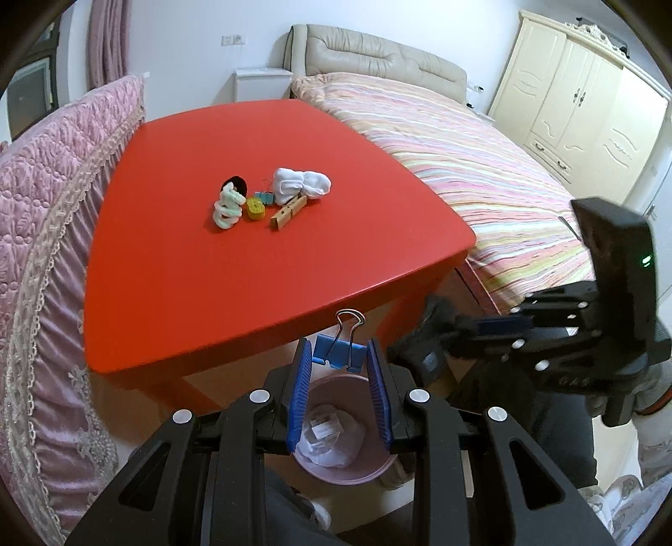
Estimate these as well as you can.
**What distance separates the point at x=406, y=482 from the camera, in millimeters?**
It's about 463 millimeters away.

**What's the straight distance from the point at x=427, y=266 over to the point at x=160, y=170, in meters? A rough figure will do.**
0.44 meters or so.

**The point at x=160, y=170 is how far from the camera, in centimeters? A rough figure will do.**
Roughly 32 centimeters from the viewpoint.

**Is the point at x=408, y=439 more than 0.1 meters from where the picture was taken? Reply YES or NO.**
NO

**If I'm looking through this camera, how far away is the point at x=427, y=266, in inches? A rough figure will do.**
Close to 11 inches.

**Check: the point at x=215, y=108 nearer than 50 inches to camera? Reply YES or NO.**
YES

